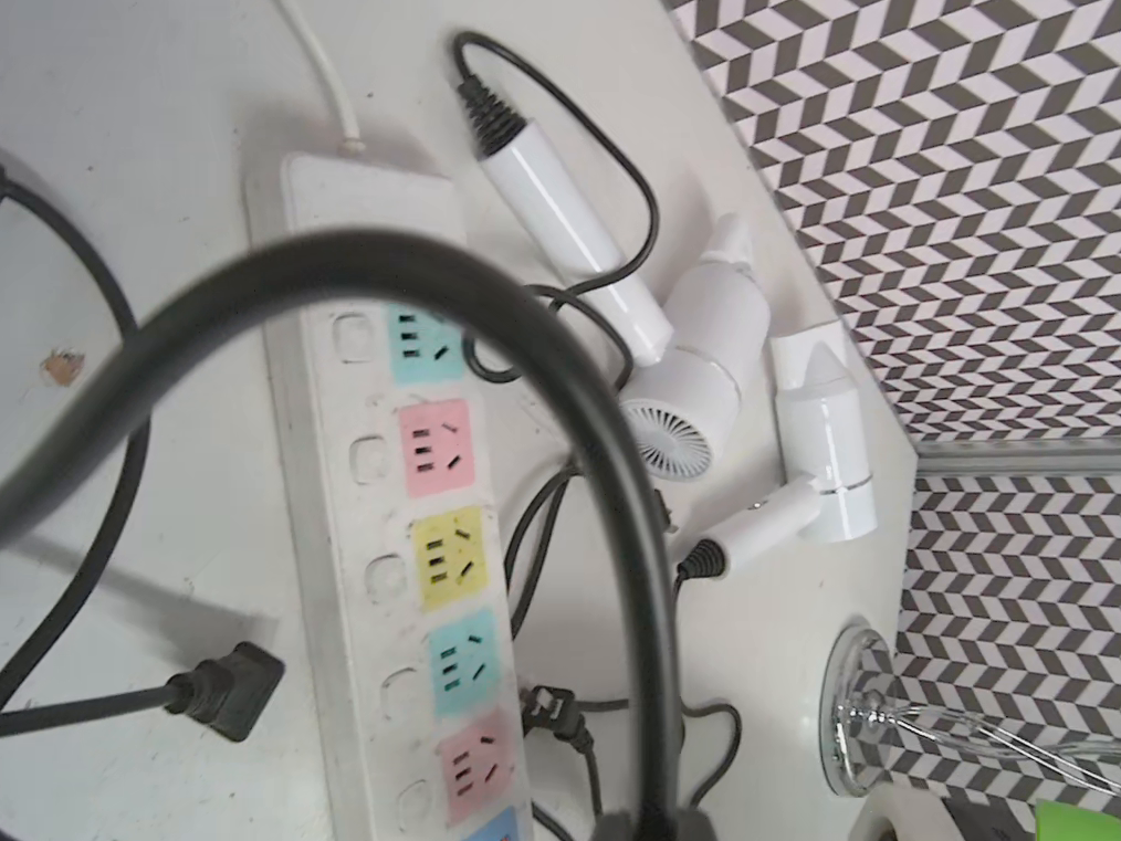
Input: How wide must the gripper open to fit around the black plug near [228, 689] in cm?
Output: 2.6
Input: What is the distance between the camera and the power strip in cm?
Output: 29.1
